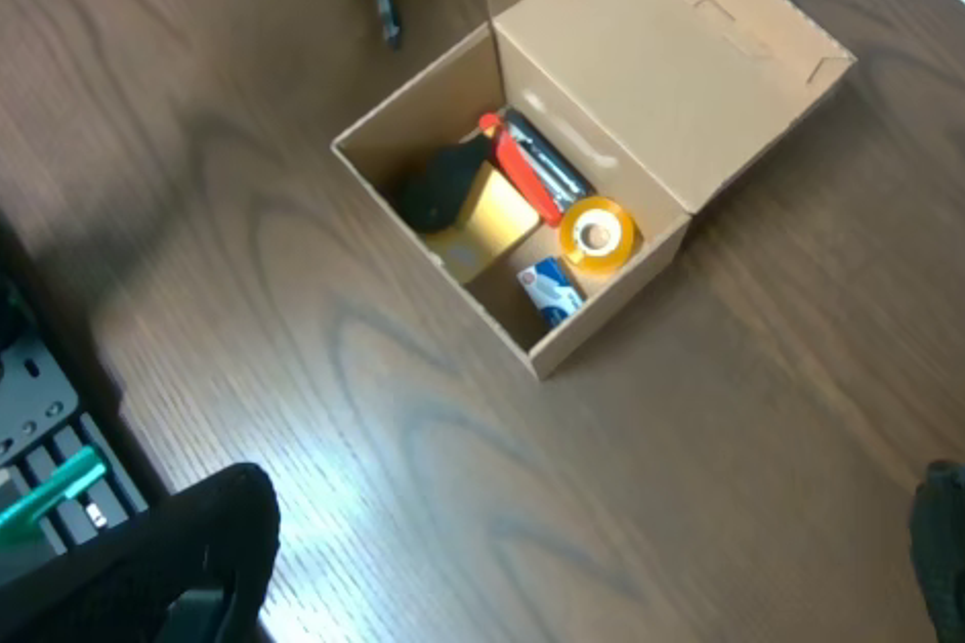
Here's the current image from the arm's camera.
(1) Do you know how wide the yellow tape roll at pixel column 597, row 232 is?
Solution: 5.4cm.
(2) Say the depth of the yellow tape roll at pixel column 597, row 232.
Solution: 50.2cm.
